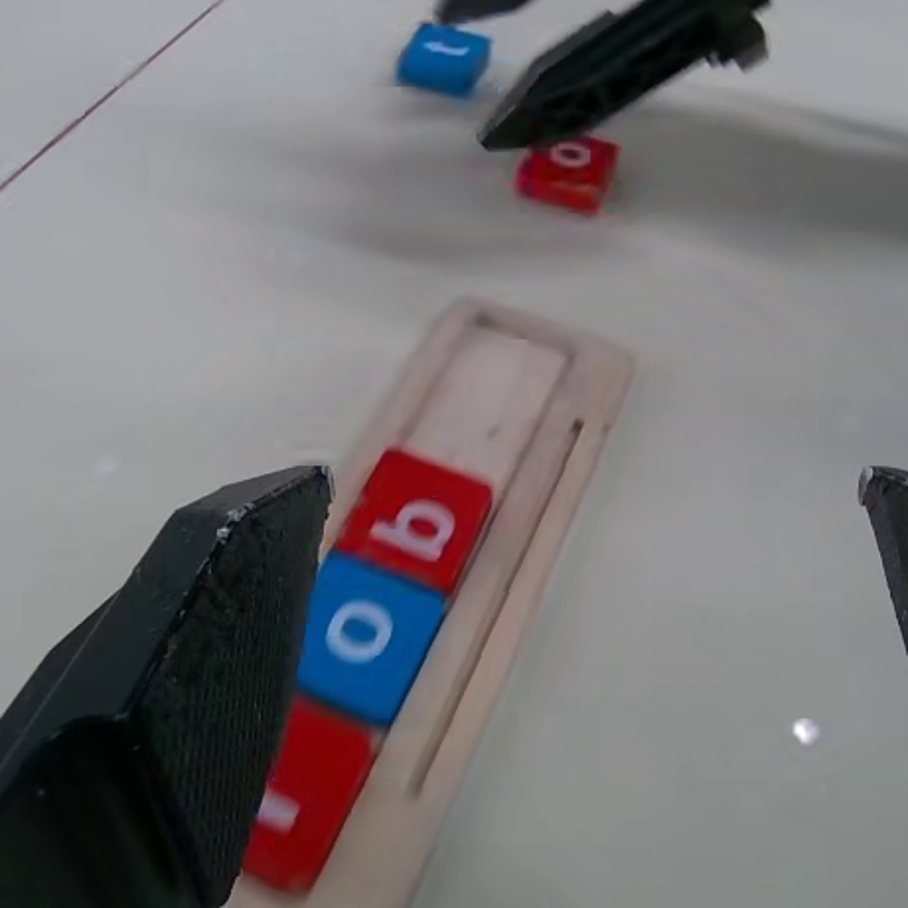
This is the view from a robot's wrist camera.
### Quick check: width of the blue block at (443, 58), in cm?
3.1 centimetres

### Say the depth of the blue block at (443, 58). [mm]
Maybe 289 millimetres.

